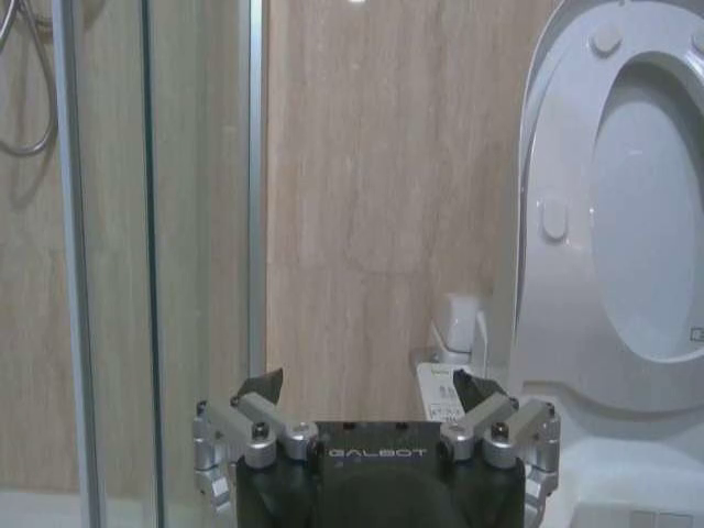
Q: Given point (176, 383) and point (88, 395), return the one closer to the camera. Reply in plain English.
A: Of point (176, 383) and point (88, 395), the camera is closer to point (88, 395).
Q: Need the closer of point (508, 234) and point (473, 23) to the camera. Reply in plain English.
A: Of point (473, 23) and point (508, 234), the one nearer the lens is point (508, 234).
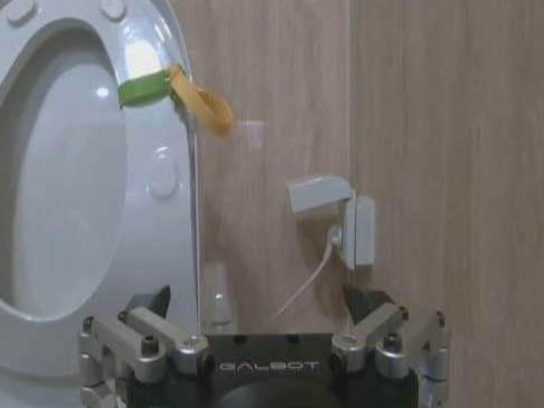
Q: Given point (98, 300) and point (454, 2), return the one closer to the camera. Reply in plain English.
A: Of point (98, 300) and point (454, 2), the camera is closer to point (98, 300).
